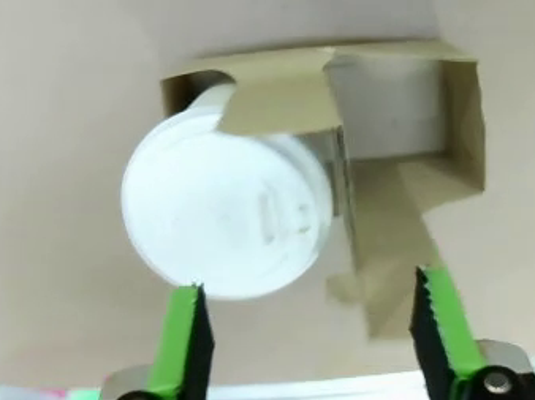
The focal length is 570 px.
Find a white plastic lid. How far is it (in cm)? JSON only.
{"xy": [228, 214], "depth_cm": 23.8}
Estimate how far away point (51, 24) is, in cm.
38.2
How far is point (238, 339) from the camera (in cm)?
45.8
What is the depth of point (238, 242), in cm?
24.3
